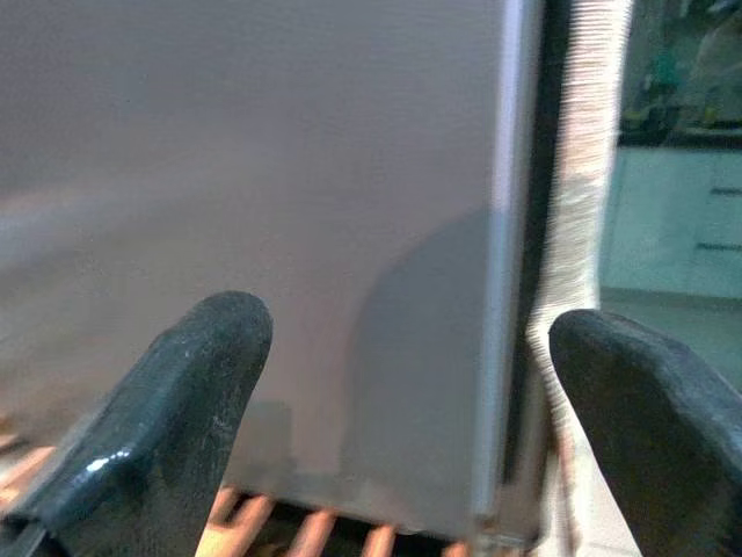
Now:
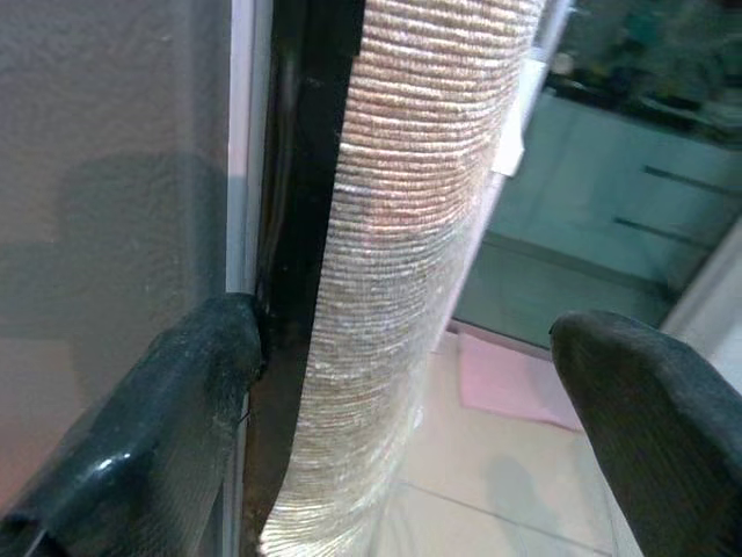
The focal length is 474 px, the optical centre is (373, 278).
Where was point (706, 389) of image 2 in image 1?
on the gripper
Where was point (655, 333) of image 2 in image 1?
on the gripper
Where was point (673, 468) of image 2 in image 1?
on the gripper
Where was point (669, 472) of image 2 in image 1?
on the gripper
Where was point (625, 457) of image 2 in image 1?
on the gripper
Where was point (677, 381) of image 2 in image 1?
on the gripper
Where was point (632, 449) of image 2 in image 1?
on the gripper
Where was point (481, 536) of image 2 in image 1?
out of view
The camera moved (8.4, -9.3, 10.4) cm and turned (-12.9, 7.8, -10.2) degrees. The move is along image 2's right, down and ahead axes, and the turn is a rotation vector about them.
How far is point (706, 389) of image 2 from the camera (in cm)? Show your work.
Match in image 1: it moves with the camera, so can't triangulate
Depth ≈ 6.5 cm
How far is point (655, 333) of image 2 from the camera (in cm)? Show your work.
Match in image 1: it moves with the camera, so can't triangulate
Depth ≈ 8.1 cm
